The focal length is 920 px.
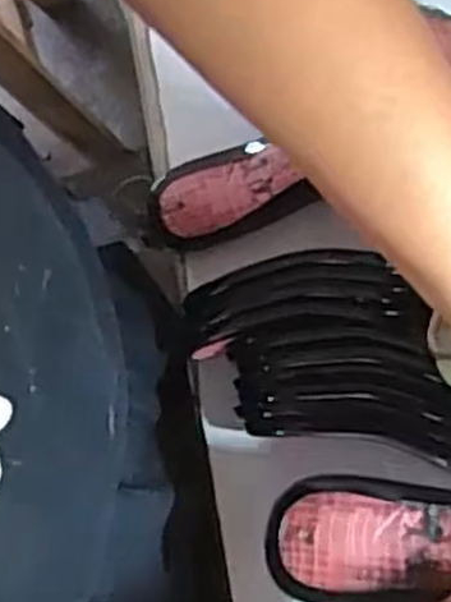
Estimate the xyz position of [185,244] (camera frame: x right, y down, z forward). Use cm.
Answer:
(-2.2, -3.4, 55.7)

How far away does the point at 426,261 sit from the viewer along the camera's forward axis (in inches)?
11.46

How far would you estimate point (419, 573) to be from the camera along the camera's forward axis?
37.8 centimetres

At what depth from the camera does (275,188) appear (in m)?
0.53

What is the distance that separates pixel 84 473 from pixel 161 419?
201mm

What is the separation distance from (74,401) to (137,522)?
0.454ft

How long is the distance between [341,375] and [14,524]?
0.23 metres

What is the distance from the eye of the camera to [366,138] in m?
0.27

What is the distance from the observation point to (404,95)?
0.880ft

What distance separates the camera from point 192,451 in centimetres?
53.4

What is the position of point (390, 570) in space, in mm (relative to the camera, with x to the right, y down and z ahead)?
(68, 108, 385)

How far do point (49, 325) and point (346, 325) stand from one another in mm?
220

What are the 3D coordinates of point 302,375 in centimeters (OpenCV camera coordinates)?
(4.2, 3.8, 49.6)

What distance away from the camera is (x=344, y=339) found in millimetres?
494

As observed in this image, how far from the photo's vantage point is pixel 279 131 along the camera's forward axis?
286mm

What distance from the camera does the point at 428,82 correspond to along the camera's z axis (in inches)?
10.74

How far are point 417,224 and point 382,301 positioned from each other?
0.694 feet

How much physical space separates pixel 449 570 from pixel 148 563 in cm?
15.9
